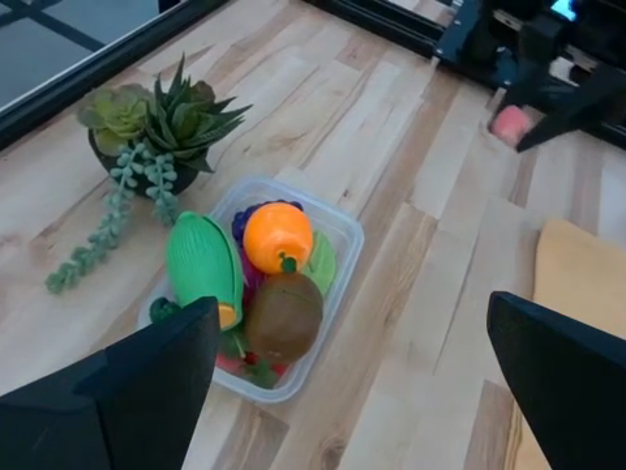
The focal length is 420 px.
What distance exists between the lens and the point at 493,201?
0.493 meters

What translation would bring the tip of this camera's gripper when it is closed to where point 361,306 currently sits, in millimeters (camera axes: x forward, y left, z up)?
(272, -34, -44)

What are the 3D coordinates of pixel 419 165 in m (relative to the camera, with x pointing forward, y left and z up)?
(0.504, -0.126, 0.083)

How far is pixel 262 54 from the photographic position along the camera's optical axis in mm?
570

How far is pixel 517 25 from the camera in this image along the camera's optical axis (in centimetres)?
34.9

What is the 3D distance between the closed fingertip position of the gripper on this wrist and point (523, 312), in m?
0.040

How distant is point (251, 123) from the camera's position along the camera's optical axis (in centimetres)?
48.9

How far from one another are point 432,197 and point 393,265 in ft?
0.367

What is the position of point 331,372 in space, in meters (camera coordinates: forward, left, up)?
(0.341, -0.015, -0.112)

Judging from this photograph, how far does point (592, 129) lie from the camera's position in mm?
610

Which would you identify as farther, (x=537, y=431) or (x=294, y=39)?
(x=294, y=39)

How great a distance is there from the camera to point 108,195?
0.396 metres

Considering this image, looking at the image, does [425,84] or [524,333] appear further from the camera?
[425,84]

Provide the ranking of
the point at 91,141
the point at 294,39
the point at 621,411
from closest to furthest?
the point at 621,411, the point at 91,141, the point at 294,39

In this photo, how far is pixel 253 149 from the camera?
1.530 feet

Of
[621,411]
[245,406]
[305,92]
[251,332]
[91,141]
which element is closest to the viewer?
[621,411]

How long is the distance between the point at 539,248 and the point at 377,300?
195mm

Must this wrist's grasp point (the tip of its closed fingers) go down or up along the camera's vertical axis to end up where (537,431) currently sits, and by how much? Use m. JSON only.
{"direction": "down", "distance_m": 0.021}

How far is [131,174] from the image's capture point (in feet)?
1.132

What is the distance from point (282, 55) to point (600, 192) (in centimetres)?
45.7

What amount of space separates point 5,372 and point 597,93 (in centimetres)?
45.9

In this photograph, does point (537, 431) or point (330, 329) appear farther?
point (330, 329)

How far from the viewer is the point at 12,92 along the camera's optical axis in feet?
5.105

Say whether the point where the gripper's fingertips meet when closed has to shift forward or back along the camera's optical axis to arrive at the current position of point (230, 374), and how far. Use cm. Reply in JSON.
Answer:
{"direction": "forward", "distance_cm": 16.7}

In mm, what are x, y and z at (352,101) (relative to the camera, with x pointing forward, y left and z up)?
(549, -51, 173)

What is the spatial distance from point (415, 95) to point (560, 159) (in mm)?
213

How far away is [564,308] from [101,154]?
1.474 feet
